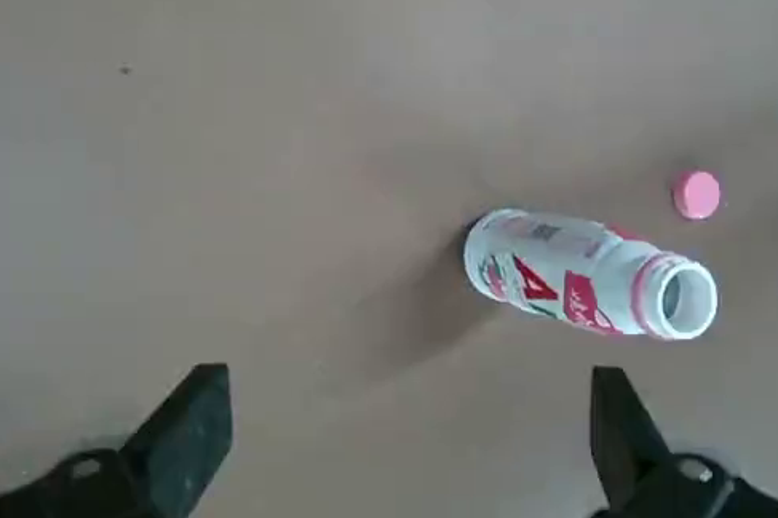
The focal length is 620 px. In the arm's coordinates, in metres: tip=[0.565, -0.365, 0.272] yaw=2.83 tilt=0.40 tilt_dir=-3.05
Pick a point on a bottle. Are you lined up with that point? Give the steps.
Bottle: at (577, 272)
Spot straight below the gripper: (291, 261)
Error right in the picture: about 0.134 m
Error up in the picture: about 0.002 m
Picture right, in the arm's axes = (cos(yaw), sin(yaw)) = (cos(2.83), sin(2.83)) = (-0.952, 0.307)
Picture up, in the arm's axes = (-sin(yaw), cos(yaw)) = (-0.307, -0.952)
Move = error right * picture right + error up * picture up = 0.134 * (-0.952, 0.307) + 0.002 * (-0.307, -0.952) = (-0.128, 0.039) m
New position = tip + move = (0.565, -0.365) + (-0.128, 0.039) = (0.437, -0.326) m
Length of the move = sqrt((-0.128)^2 + 0.039^2) = 0.134 m
Lined up (within 0.02 m)? 0.134 >= 0.02, so no
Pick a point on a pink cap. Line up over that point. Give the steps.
Pink cap: at (697, 189)
Spot straight below the gripper: (291, 261)
Error right in the picture: about 0.335 m
Error up in the picture: about 0.046 m
Picture right, in the arm's axes = (cos(yaw), sin(yaw)) = (cos(2.83), sin(2.83)) = (-0.952, 0.307)
Picture up, in the arm's axes = (-sin(yaw), cos(yaw)) = (-0.307, -0.952)
Move = error right * picture right + error up * picture up = 0.335 * (-0.952, 0.307) + 0.046 * (-0.307, -0.952) = (-0.333, 0.059) m
New position = tip + move = (0.565, -0.365) + (-0.333, 0.059) = (0.232, -0.306) m
Length of the move = sqrt((-0.333)^2 + 0.059^2) = 0.338 m
Lined up before moving (within 0.02 m)? 0.338 >= 0.02, so no
